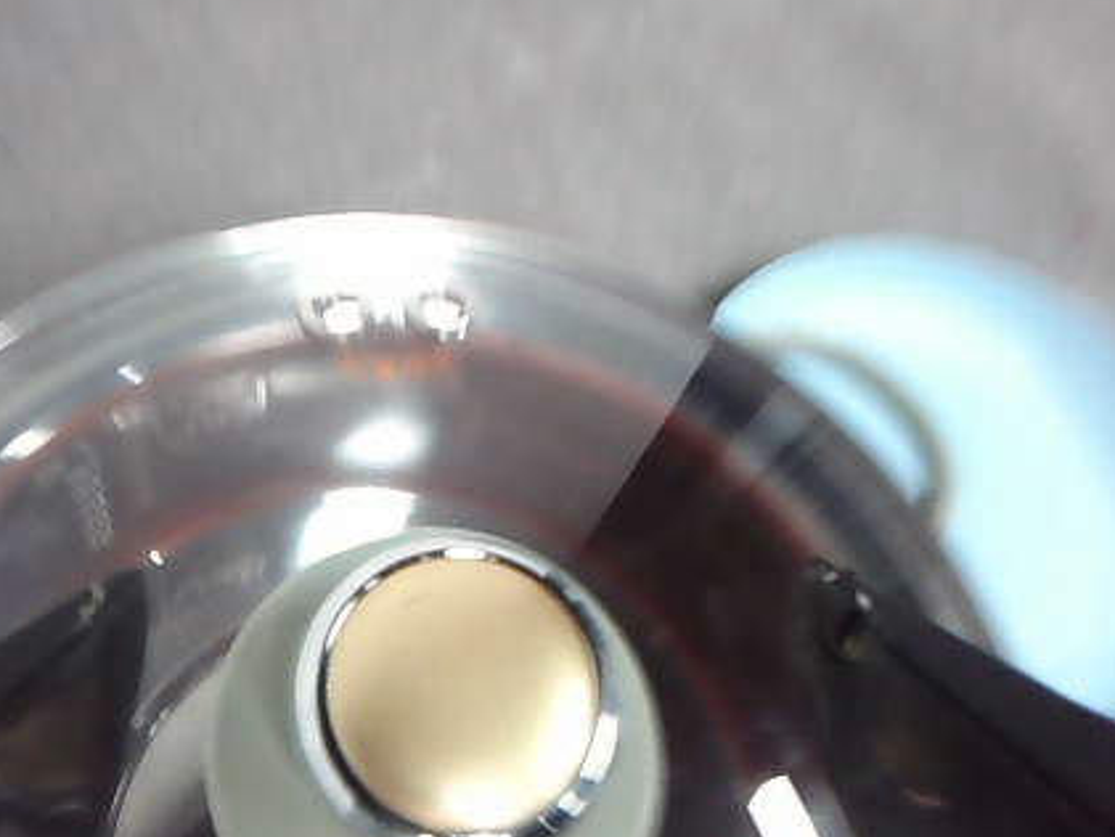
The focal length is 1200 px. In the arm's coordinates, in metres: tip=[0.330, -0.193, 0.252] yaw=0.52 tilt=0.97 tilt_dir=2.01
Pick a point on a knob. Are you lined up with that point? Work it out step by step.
Knob: at (456, 692)
Spot straight below the gripper: (439, 784)
Gap right in the image: about 0.002 m
Gap up in the image: about 0.012 m
Image right, in the arm's axes = (cos(yaw), sin(yaw)) = (cos(0.52), sin(0.52)) = (0.868, 0.497)
Image up, in the arm's axes = (-sin(yaw), cos(yaw)) = (-0.497, 0.868)
Move = gap right * image right + gap up * image up = 0.002 * (0.868, 0.497) + 0.012 * (-0.497, 0.868) = (-0.004, 0.011) m
Target = tip + move = (0.330, -0.193) + (-0.004, 0.011) = (0.326, -0.182) m
Length of the move = sqrt((-0.004)^2 + 0.011^2) = 0.012 m
Lined up (within 0.02 m)? 0.012 < 0.02, so yes
